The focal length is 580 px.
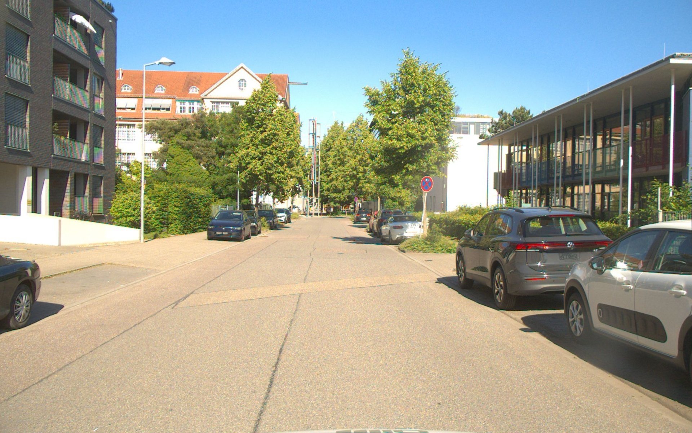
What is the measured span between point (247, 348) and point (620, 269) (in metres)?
4.24

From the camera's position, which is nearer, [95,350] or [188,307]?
[95,350]

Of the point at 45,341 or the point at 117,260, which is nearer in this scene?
the point at 45,341

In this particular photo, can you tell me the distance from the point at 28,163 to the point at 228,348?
81.2 ft

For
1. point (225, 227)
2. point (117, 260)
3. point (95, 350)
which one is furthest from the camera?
point (225, 227)

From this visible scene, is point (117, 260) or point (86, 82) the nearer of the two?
point (117, 260)

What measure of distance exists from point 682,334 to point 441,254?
1581cm

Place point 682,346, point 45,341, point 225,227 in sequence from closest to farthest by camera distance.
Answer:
1. point 682,346
2. point 45,341
3. point 225,227

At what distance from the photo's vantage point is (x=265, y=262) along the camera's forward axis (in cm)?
1784

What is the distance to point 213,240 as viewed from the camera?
28.7 metres

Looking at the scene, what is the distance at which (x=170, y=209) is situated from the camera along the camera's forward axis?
3202 cm

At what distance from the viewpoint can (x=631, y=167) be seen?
26477 millimetres

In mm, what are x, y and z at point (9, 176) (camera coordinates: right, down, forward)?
(-17088, -1715, 29092)

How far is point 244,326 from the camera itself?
25.9ft

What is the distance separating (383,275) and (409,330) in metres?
6.82

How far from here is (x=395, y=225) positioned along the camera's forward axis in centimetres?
2790

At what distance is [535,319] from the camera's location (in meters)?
8.75

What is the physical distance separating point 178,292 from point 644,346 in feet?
27.0

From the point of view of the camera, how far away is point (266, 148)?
127 feet

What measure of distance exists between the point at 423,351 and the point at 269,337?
1.93 m

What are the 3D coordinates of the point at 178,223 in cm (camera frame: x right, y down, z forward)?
(-955, 56, 3209)

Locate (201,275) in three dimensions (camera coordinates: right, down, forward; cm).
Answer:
(-364, 144, 1414)

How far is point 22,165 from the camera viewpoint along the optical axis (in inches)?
1053
